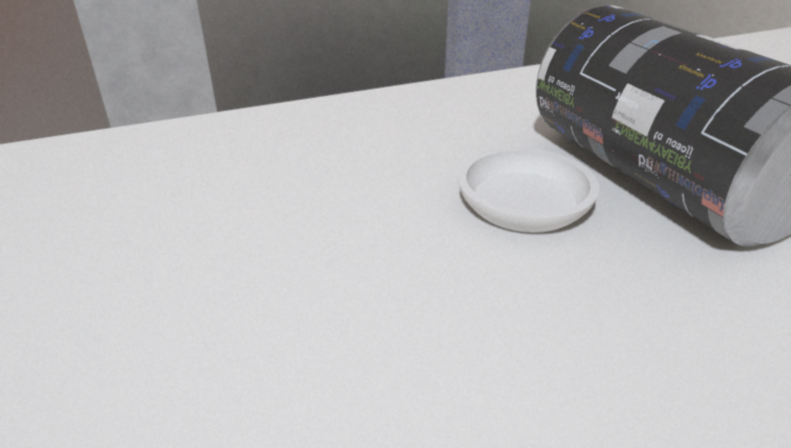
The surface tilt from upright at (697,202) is 23 deg.
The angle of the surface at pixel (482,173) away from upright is 33 deg.
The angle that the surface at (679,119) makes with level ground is 66 deg.
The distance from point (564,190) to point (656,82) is 5.8 cm.
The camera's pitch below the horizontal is 34 deg.
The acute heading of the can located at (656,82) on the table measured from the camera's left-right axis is 65 deg.
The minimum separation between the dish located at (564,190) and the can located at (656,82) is 1.1 cm.
